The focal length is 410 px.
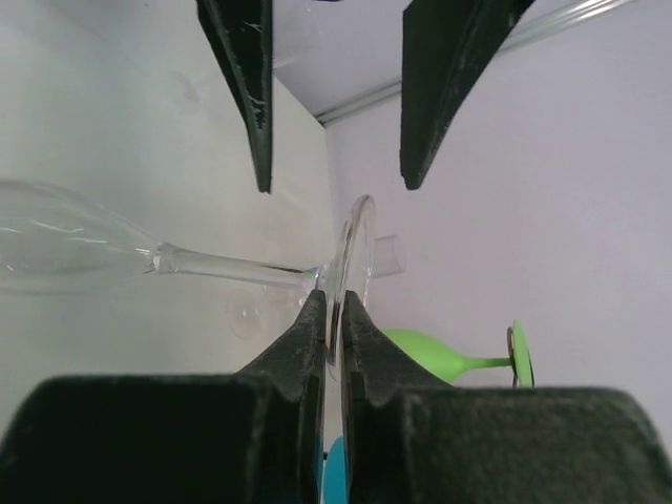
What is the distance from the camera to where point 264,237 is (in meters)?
0.658

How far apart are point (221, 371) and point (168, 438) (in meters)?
0.510

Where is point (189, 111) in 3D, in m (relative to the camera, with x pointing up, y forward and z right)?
(0.194, 0.564, -0.207)

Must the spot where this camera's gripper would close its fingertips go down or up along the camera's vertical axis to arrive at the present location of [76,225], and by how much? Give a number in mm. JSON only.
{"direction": "up", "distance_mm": 42}

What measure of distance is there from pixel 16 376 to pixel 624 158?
88.5cm

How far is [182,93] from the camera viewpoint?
0.559m

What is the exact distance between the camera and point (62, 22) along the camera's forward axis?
418 millimetres

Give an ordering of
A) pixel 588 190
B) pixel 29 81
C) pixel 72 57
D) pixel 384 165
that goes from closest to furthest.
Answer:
1. pixel 29 81
2. pixel 72 57
3. pixel 588 190
4. pixel 384 165

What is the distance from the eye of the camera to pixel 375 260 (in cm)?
56.1

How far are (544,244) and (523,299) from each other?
4.26 inches

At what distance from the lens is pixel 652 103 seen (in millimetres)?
712

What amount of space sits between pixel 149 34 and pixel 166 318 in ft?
1.215

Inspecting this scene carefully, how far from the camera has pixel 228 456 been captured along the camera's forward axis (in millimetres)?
31

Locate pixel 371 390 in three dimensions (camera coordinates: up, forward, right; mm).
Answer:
(-23, 67, 5)

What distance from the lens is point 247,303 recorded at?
58.0cm

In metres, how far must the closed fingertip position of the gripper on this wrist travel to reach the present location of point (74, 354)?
0.312

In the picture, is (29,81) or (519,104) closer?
(29,81)

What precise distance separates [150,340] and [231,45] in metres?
0.376

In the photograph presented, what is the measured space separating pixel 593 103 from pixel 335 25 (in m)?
0.513

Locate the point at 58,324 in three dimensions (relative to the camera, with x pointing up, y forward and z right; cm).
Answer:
(-6.2, 34.5, -23.9)

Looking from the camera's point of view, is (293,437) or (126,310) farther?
(126,310)

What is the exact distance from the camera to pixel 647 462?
0.103 ft

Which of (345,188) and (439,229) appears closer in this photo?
(439,229)

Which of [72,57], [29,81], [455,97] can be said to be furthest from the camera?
[72,57]

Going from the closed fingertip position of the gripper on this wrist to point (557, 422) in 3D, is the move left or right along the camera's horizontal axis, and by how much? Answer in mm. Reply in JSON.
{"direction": "right", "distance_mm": 19}

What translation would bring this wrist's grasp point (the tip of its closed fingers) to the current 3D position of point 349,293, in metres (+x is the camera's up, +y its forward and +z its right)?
(0.003, -0.013, 0.005)

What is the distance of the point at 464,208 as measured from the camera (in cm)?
82.5
